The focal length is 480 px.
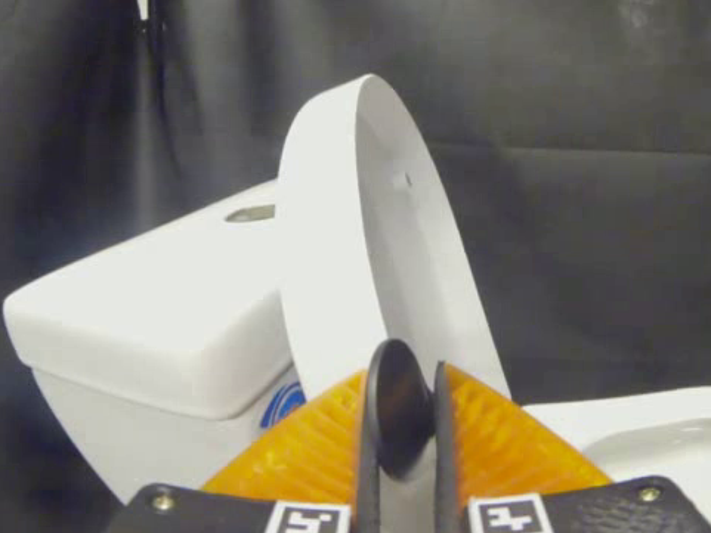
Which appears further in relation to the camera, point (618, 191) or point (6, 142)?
point (618, 191)

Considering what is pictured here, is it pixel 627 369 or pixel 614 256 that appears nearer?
pixel 614 256

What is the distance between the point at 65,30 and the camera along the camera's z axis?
0.424 m

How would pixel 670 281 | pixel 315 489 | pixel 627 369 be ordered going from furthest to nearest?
1. pixel 627 369
2. pixel 670 281
3. pixel 315 489

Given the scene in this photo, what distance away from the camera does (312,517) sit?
7.9 cm

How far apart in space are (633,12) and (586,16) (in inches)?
2.76

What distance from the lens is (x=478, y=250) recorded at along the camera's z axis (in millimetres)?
678

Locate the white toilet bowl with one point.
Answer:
(705, 454)

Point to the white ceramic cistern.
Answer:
(157, 319)

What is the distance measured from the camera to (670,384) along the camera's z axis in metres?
0.700

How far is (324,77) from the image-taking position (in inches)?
24.40

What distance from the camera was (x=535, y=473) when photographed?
0.301ft

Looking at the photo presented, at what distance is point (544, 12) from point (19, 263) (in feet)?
2.437

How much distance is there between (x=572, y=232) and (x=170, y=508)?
0.653m

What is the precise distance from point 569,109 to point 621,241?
227mm

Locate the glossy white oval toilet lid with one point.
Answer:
[371,244]

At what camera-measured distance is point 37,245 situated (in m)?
0.476

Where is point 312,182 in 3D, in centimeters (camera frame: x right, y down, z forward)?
(-1.6, -3.5, 17.5)

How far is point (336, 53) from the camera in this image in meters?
0.606

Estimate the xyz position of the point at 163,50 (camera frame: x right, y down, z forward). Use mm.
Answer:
(-265, -313, 547)
